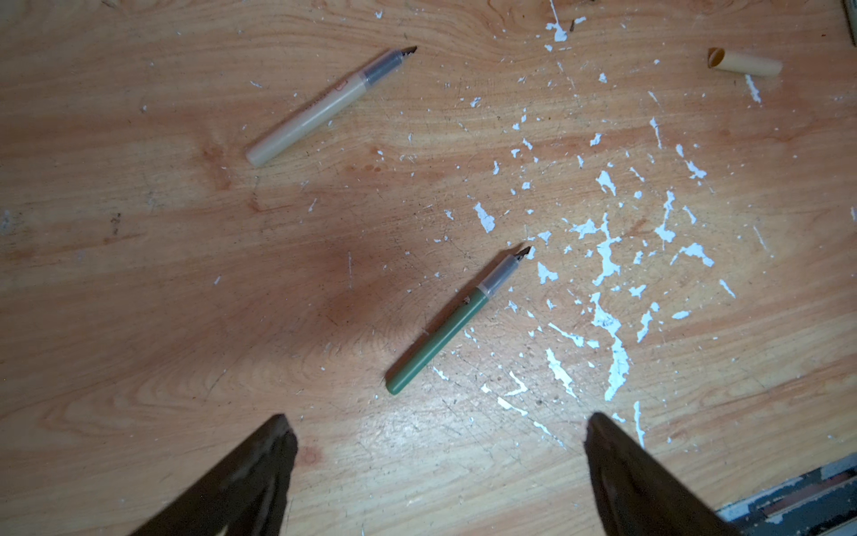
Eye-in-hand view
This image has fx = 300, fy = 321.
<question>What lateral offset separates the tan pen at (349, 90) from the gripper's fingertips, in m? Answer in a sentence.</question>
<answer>Centering the tool tip on the tan pen at (349, 90) calls for a sideways translation of 0.050 m to the left.</answer>
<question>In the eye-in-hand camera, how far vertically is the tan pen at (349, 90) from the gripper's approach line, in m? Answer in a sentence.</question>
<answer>For the arm to point straight at the tan pen at (349, 90), its up/down shift in the gripper's own frame is 0.091 m up.</answer>
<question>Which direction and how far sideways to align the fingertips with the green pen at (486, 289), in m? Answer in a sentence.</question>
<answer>Centering the tool tip on the green pen at (486, 289) calls for a sideways translation of 0.034 m to the right.</answer>
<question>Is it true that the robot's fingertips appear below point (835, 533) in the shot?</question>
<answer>No.</answer>
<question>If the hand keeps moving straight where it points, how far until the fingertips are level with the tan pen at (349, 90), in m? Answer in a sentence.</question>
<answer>Depth-wise, along the approach, the tan pen at (349, 90) lies in front of the fingers by 0.142 m.</answer>
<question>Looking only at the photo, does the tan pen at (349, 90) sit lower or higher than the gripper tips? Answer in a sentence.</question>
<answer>In the photo, the tan pen at (349, 90) appears higher than the gripper tips.</answer>
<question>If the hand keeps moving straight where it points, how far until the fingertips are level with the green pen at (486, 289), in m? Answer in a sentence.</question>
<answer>Depth-wise, along the approach, the green pen at (486, 289) lies in front of the fingers by 0.099 m.</answer>
